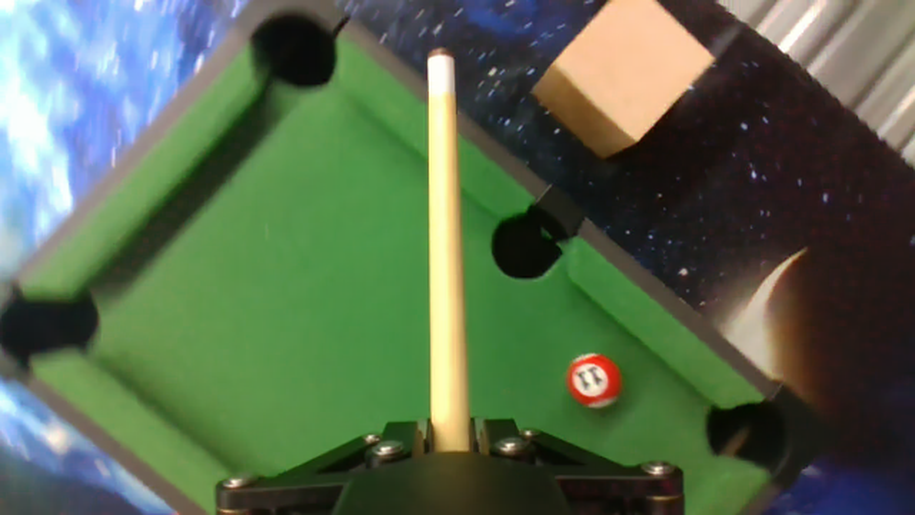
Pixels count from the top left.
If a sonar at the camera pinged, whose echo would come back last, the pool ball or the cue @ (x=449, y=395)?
The pool ball.
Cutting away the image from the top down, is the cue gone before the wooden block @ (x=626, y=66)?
No.
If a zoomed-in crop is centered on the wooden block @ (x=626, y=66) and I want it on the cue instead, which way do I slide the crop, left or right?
Left.
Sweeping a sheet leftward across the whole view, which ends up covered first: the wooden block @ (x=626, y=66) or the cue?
The wooden block.
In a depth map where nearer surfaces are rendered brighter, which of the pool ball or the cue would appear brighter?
The cue.
